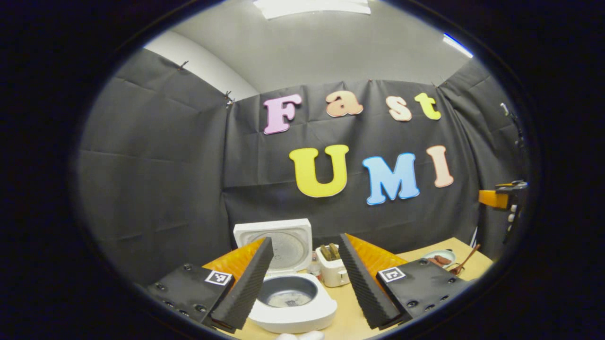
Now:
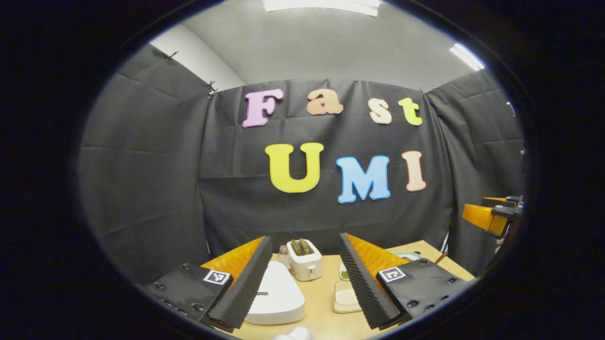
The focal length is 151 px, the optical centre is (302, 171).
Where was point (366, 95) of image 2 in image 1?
[382, 94]
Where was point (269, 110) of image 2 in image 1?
[290, 116]
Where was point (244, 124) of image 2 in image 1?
[265, 132]
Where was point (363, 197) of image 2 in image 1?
[392, 197]
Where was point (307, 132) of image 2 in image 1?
[330, 135]
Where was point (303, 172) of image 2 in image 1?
[330, 175]
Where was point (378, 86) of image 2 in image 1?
[392, 84]
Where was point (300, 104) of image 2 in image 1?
[319, 107]
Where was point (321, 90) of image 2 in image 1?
[338, 93]
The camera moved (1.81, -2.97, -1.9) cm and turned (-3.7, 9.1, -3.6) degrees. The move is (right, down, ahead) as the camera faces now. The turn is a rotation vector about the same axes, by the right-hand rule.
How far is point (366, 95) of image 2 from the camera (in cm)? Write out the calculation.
Same point in image 1: (382, 94)
Lens distortion: too large to triangulate
Estimated depth ~ 93.2 cm
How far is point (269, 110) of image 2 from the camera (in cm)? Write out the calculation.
Same point in image 1: (290, 116)
Lens distortion: too large to triangulate
Estimated depth ~ 96.9 cm
